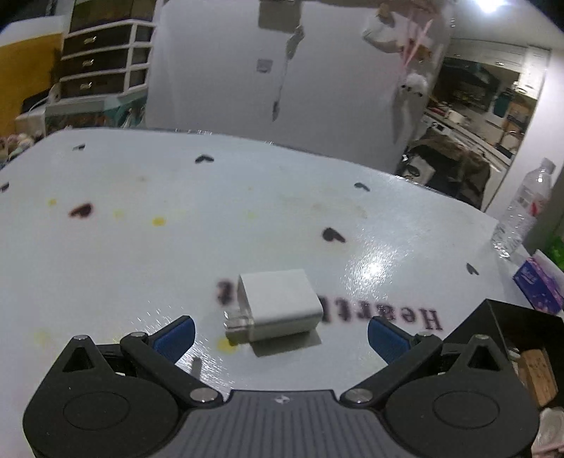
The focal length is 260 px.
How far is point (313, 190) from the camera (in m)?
0.362
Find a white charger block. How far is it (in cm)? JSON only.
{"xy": [279, 299], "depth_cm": 17.7}
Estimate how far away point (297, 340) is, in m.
0.189
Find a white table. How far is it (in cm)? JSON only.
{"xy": [176, 247], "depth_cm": 22.9}
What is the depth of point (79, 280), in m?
0.173
